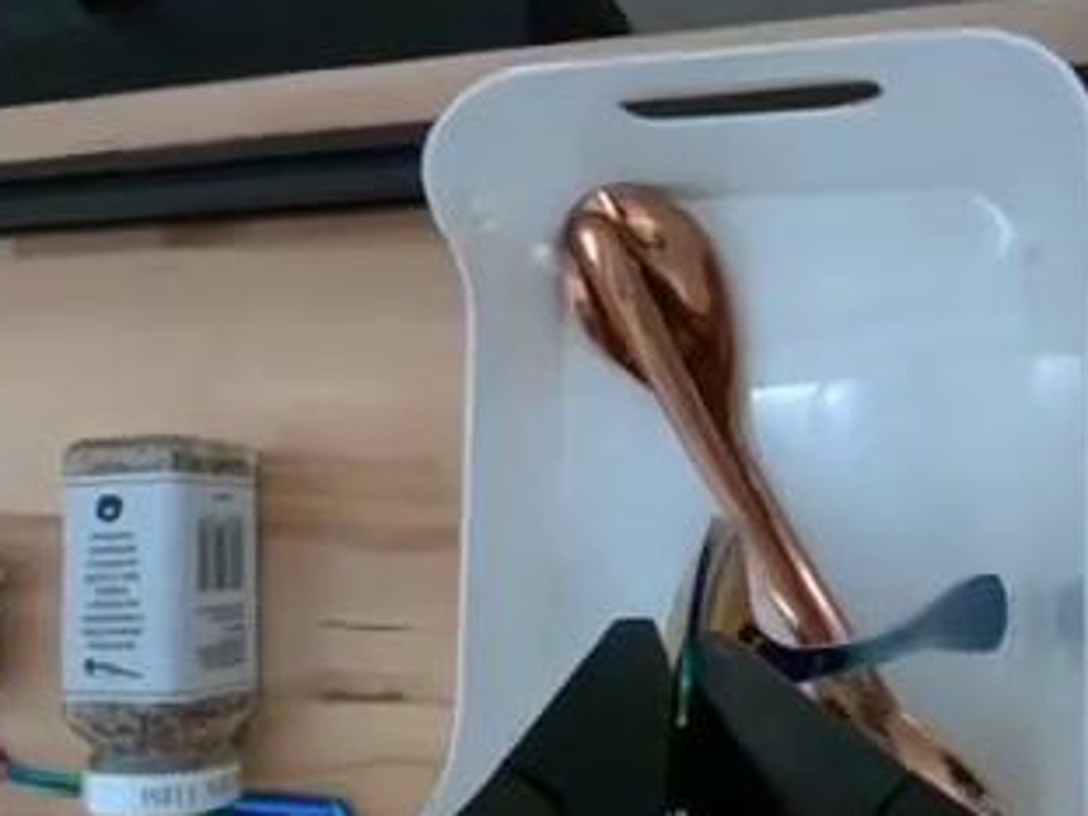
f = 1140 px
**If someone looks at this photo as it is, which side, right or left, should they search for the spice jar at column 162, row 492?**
left

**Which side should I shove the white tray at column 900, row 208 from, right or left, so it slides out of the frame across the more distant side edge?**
right

